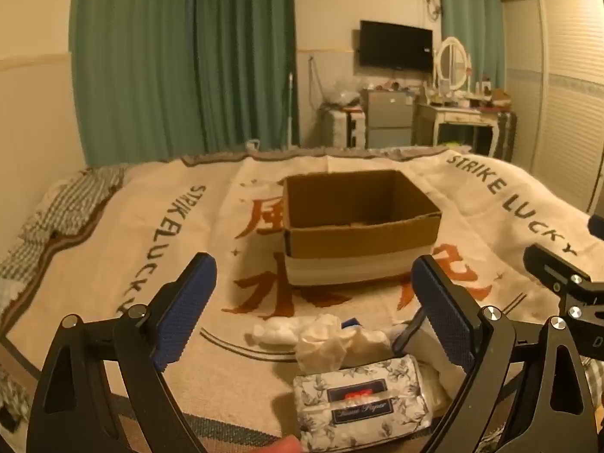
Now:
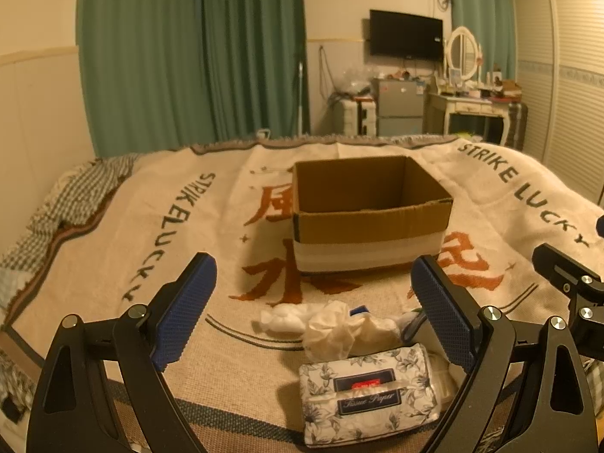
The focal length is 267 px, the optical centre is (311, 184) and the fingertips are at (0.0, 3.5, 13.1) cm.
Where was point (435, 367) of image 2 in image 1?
[426, 376]
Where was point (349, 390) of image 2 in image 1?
[342, 400]
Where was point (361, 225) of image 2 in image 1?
[351, 239]
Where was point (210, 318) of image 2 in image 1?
[204, 331]
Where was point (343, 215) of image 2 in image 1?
[333, 230]
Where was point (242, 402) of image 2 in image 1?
[238, 414]
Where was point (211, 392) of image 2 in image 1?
[208, 405]
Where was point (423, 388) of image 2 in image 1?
[414, 397]
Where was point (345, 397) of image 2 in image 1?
[338, 406]
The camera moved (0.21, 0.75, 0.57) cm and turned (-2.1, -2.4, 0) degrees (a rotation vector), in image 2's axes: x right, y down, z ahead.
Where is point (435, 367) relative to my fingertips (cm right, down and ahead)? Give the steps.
Same point in image 1: (426, 376)
Lens distortion: too large to triangulate
Depth ≈ 18.6 cm
Right of the camera ≈ 11.7 cm
Down from the camera ≈ 17.1 cm
Offset = (right, down, depth) - fingertips = (11.7, 17.1, 18.6) - (0.0, 3.5, 13.1) = (11.7, 13.6, 5.5) cm
Would closing now pinch that exact spot? no
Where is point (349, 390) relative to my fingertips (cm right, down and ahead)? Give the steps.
Same point in image 1: (342, 400)
Lens distortion: too large to triangulate
Depth ≈ 16.5 cm
Right of the camera ≈ 3.1 cm
Down from the camera ≈ 16.4 cm
Offset = (right, down, depth) - fingertips = (3.1, 16.4, 16.5) - (0.0, 3.5, 13.1) = (3.1, 12.9, 3.4) cm
Would closing now pinch that exact spot? no
